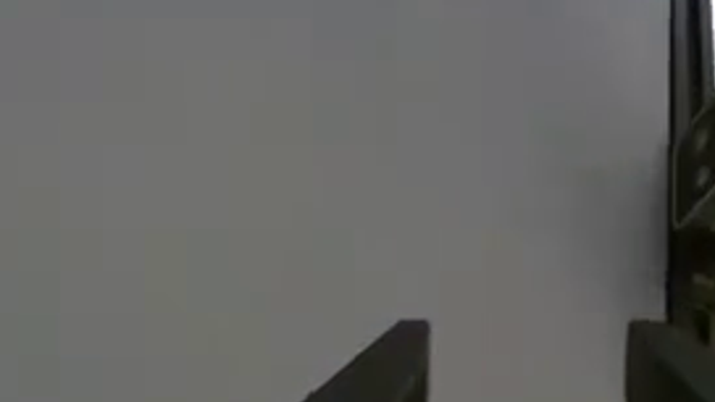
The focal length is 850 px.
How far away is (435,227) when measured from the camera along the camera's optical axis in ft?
1.00

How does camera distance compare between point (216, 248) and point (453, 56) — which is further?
point (453, 56)

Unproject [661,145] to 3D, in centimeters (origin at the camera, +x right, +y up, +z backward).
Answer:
(12.6, 2.3, -34.1)

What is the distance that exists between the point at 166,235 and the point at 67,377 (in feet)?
0.18

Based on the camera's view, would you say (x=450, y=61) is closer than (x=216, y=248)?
No

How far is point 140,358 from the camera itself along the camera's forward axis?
0.27 metres

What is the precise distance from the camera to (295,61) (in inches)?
13.62

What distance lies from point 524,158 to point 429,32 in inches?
2.92

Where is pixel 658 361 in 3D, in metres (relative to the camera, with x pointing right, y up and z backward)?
(0.033, -0.017, -0.089)

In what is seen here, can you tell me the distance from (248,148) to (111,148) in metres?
0.05

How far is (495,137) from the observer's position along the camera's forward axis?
13.12 inches

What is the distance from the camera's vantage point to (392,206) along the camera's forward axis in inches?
12.19

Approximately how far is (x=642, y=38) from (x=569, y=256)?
13.1 centimetres

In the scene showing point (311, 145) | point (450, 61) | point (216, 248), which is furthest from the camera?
point (450, 61)

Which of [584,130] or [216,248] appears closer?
[216,248]

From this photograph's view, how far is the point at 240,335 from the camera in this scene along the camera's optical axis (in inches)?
10.83

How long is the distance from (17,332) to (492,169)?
172 millimetres

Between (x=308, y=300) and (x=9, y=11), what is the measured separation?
6.74 inches

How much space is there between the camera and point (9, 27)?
0.34m

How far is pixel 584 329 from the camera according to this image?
28.7 centimetres

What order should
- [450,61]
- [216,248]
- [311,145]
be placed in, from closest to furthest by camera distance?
[216,248] < [311,145] < [450,61]

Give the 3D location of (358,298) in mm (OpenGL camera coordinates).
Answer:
(1, -33, -287)

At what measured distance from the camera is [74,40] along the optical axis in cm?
34.1
